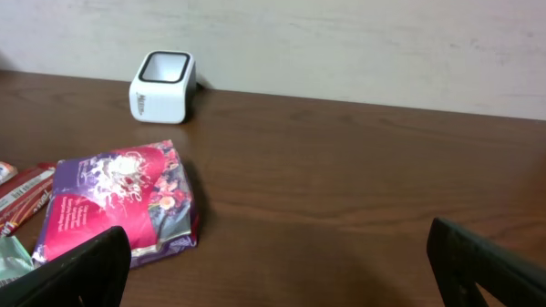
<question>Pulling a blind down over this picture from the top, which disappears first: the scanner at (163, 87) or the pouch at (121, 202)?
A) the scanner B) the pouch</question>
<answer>A</answer>
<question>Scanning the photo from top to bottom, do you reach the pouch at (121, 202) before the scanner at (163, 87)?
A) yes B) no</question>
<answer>B</answer>
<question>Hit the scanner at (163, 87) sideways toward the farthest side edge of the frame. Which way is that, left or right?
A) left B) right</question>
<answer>B</answer>
